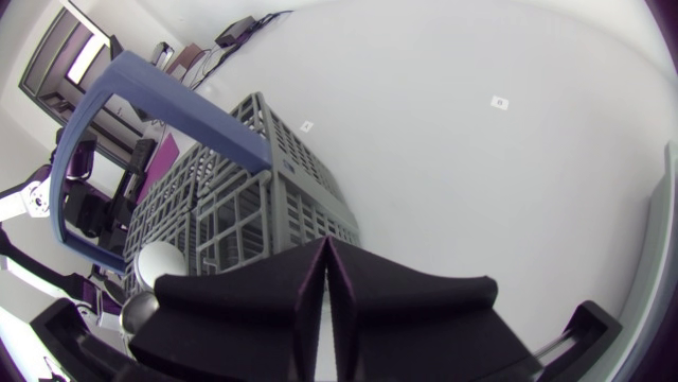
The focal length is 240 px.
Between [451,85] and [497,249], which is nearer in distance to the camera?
[497,249]

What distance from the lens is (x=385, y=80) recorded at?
281 mm

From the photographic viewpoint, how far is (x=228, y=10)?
0.866 metres

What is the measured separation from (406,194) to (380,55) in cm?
21.8

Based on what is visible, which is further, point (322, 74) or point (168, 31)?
point (168, 31)

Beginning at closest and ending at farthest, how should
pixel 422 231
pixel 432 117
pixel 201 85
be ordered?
1. pixel 422 231
2. pixel 432 117
3. pixel 201 85

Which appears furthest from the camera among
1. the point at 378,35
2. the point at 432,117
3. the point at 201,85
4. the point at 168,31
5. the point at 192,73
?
the point at 168,31

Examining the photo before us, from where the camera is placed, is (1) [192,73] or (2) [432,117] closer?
(2) [432,117]

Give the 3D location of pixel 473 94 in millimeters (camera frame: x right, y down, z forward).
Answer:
(149, -87, 208)

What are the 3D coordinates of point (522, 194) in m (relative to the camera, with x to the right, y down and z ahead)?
(0.154, 0.013, 0.146)

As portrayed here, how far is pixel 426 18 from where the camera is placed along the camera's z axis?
0.998ft

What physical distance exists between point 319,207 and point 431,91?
0.611 feet

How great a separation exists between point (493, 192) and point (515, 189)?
0.81 inches

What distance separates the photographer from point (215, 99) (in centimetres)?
57.0

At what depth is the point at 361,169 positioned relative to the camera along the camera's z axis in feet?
0.777

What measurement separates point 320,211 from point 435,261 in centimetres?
9.7

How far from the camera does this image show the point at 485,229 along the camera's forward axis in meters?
0.153

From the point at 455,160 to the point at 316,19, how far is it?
51.3cm

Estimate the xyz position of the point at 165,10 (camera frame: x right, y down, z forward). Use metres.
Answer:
(-1.303, -1.344, 1.224)

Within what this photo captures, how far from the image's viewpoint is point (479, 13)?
0.834 feet

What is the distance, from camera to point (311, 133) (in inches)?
11.80

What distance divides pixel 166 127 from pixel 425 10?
2.992 ft

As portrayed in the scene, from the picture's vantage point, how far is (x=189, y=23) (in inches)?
49.98
